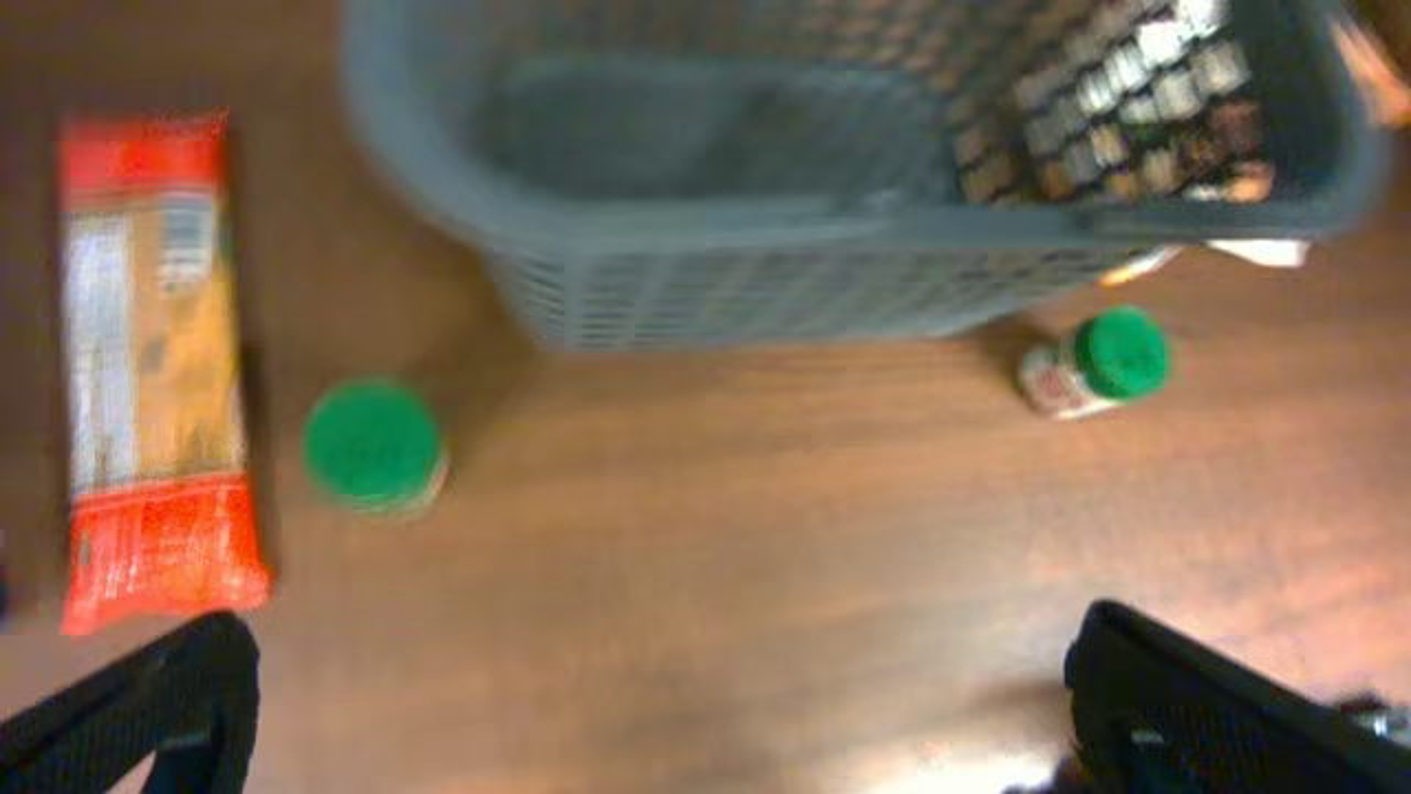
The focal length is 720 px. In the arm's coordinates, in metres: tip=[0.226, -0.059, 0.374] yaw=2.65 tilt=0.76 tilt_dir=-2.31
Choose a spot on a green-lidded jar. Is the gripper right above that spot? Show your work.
Green-lidded jar: pixel (375, 451)
Spot straight below the gripper: (569, 612)
Offset right in the picture ≈ -0.109 m
Offset up in the picture ≈ 0.082 m
Picture right, in the arm's axes = (cos(yaw), sin(yaw)) = (cos(2.65), sin(2.65)) = (-0.882, 0.472)
Picture up, in the arm's axes = (-sin(yaw), cos(yaw)) = (-0.472, -0.882)
Move = offset right × picture right + offset up × picture up = -0.109 × (-0.882, 0.472) + 0.082 × (-0.472, -0.882) = (0.057, -0.124) m
Goal = tip + move = (0.226, -0.059) + (0.057, -0.124) = (0.283, -0.183) m
Distance to move = √(0.057² + (-0.124)²) = 0.136 m
Lined up (within 0.02 m)? 0.136 ≥ 0.02, so no
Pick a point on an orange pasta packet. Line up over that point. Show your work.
Orange pasta packet: pixel (164, 550)
Spot straight below the gripper: (569, 612)
Offset right in the picture ≈ -0.223 m
Offset up in the picture ≈ 0.031 m
Picture right, in the arm's axes = (cos(yaw), sin(yaw)) = (cos(2.65), sin(2.65)) = (-0.882, 0.472)
Picture up, in the arm's axes = (-sin(yaw), cos(yaw)) = (-0.472, -0.882)
Move = offset right × picture right + offset up × picture up = -0.223 × (-0.882, 0.472) + 0.031 × (-0.472, -0.882) = (0.182, -0.133) m
Goal = tip + move = (0.226, -0.059) + (0.182, -0.133) = (0.408, -0.192) m
Distance to move = √(0.182² + (-0.133)²) = 0.225 m
Lined up before moving (within 0.02 m)? 0.225 ≥ 0.02, so no
